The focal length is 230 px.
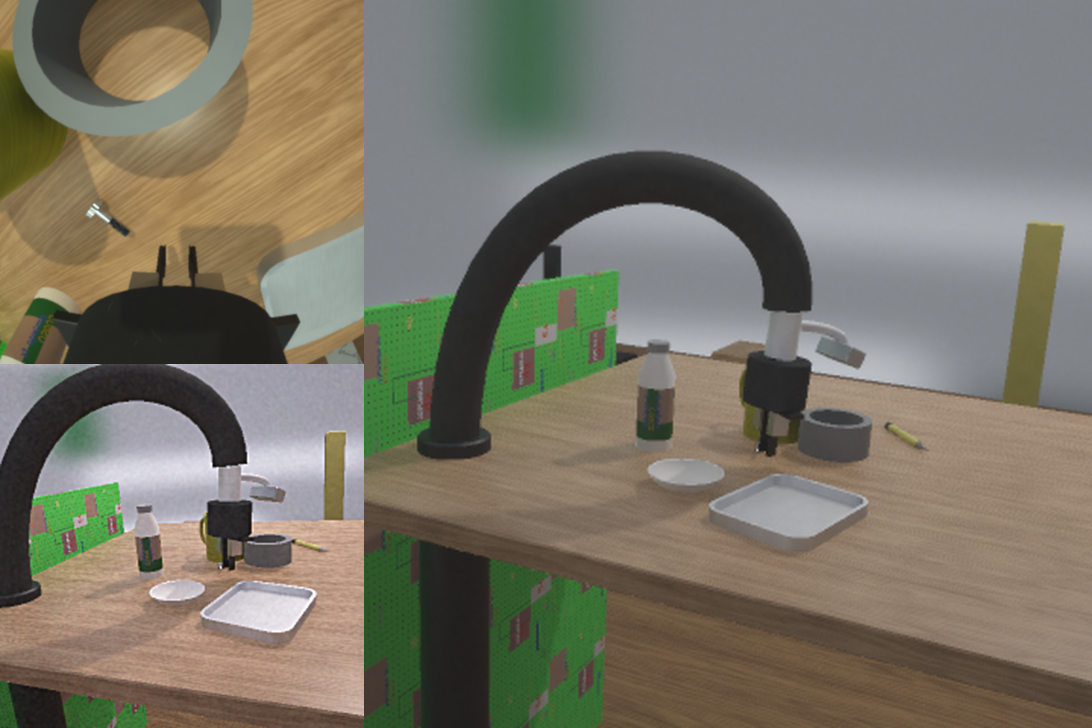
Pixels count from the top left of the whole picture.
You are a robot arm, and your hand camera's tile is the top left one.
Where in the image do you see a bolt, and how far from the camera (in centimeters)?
(106, 217), 14.5 centimeters

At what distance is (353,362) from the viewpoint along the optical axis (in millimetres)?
1024

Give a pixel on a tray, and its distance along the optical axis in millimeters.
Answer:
[328, 275], 171 millimeters

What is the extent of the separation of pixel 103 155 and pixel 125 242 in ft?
0.213

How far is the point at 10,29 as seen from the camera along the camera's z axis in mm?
105

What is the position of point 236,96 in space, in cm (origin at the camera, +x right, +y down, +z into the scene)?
(3.1, -4.8, 12.4)

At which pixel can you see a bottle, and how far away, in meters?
(34,346), 0.130 meters

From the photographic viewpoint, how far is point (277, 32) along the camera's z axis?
108 millimetres

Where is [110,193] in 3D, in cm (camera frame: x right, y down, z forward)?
(-4.7, 0.7, 14.9)

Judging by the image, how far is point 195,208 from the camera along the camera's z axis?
0.496 ft

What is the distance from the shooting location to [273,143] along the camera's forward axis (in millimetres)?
134

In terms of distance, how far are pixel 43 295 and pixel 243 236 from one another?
0.631ft

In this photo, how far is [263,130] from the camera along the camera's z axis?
0.429ft

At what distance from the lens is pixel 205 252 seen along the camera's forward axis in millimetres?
165

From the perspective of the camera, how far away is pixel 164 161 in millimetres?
140
